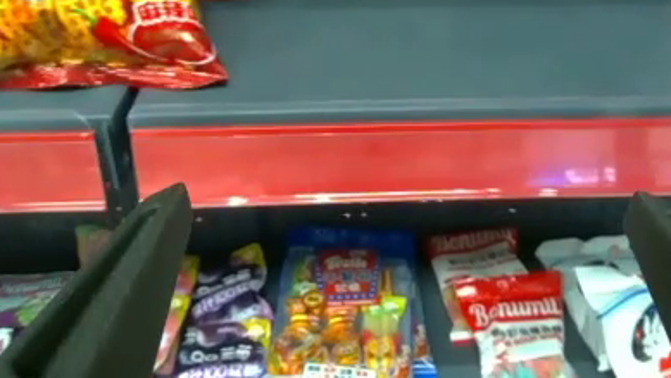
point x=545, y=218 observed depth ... 727 millimeters.
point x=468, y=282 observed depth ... 648 millimeters.
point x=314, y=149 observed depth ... 281 millimeters.
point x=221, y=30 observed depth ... 361 millimeters.
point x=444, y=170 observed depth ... 282 millimeters.
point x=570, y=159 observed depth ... 279 millimeters.
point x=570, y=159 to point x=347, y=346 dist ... 379 millimeters.
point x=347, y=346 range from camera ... 595 millimeters.
